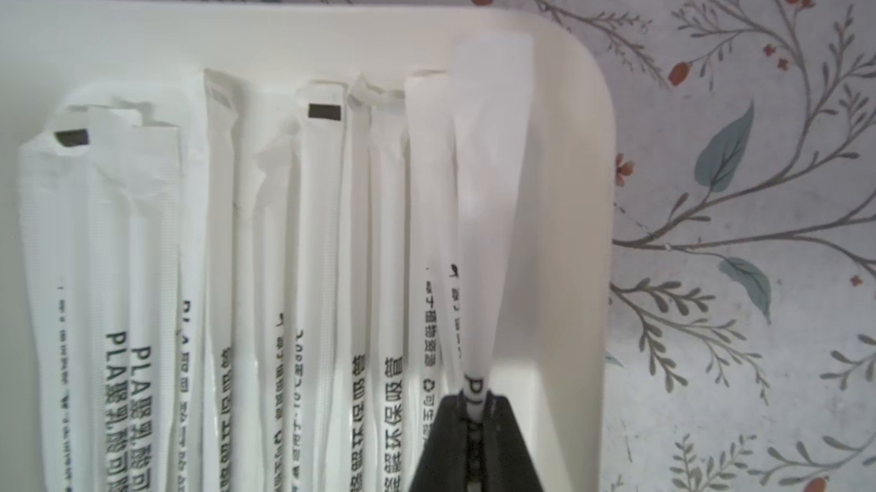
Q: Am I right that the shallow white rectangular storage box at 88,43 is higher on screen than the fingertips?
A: Yes
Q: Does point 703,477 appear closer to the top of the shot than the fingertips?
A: No
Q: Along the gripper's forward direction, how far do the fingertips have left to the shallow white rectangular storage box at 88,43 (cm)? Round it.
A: Approximately 6 cm
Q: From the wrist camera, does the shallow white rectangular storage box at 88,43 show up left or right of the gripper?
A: Left
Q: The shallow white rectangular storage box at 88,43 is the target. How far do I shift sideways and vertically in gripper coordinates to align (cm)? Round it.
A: Left by 12 cm / up by 8 cm
